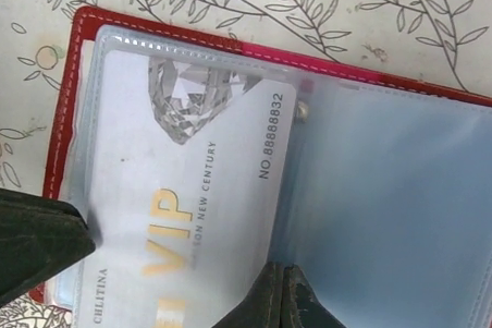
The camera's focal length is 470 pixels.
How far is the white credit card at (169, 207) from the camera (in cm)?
14.7
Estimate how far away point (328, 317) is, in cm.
9.9
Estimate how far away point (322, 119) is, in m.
0.139
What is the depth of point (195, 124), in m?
0.140
